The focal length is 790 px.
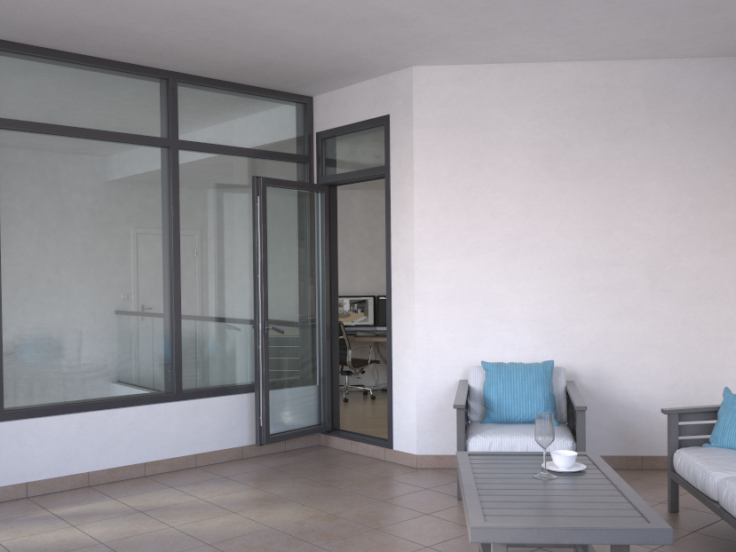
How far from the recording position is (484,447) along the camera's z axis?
4.81 metres

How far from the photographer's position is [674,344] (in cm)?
554

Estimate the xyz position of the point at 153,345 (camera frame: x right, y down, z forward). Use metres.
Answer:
(-1.54, 0.50, 5.65)

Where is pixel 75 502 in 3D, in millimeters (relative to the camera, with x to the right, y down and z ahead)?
(-1818, 1411, 4871)

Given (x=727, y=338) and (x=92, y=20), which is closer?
(x=92, y=20)

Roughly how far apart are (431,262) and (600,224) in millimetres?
1228

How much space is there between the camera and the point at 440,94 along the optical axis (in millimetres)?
5678

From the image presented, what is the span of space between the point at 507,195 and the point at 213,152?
222 centimetres

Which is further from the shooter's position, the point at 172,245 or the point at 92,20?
the point at 172,245

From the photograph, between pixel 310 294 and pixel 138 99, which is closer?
pixel 138 99

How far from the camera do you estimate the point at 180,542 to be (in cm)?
408

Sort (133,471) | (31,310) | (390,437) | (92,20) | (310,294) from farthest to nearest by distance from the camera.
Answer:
(310,294) → (390,437) → (133,471) → (31,310) → (92,20)

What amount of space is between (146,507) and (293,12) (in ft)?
10.0

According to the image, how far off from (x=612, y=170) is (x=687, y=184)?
1.74 ft

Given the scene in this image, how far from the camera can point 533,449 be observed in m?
4.76

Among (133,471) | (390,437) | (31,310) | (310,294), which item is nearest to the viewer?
(31,310)

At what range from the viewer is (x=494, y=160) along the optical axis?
5642 millimetres

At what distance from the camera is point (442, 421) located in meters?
5.65

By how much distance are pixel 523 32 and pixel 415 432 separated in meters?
2.82

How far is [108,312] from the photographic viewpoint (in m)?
5.44

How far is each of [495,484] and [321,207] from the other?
11.5 ft

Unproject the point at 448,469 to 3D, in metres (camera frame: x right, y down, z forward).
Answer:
(0.58, 1.39, 5.61)

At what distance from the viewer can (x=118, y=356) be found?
5.48m
